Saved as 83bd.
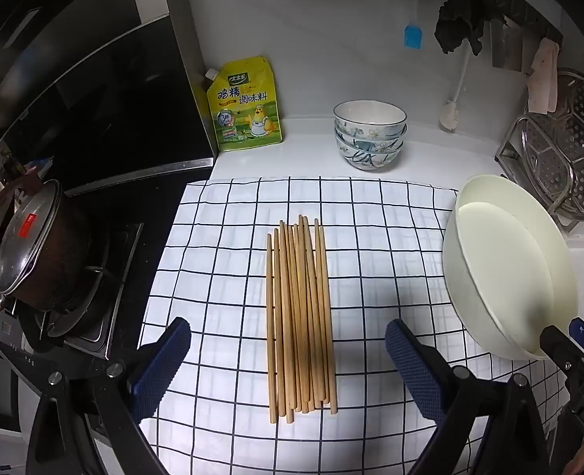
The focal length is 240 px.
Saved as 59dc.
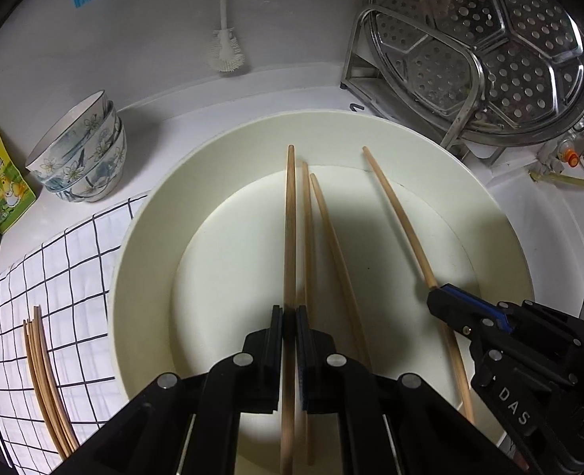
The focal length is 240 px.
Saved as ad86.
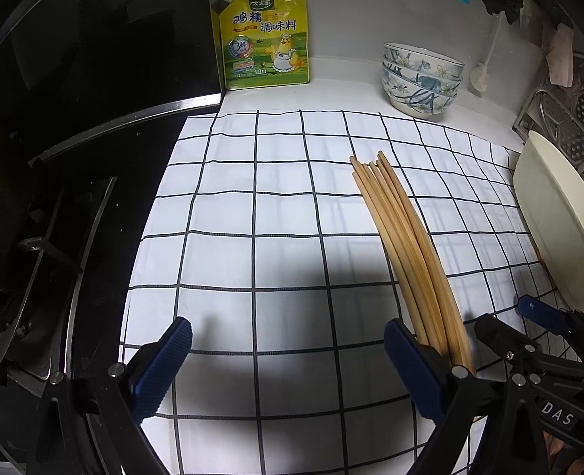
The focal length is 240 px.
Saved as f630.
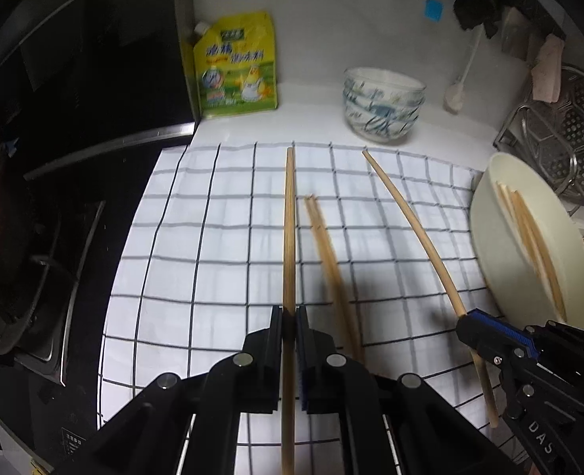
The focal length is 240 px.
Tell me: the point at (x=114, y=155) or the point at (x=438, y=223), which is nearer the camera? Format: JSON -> {"value": "point at (x=438, y=223)"}
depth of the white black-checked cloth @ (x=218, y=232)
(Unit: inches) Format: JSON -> {"value_in": 9.0}
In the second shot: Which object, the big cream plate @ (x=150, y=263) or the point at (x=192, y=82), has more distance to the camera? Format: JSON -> {"value": "point at (x=192, y=82)"}
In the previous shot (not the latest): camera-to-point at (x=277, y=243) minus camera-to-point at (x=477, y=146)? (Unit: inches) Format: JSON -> {"value_in": -3.3}
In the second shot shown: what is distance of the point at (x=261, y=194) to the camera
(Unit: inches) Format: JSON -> {"value_in": 7.8}
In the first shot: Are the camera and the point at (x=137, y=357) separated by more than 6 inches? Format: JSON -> {"value": false}
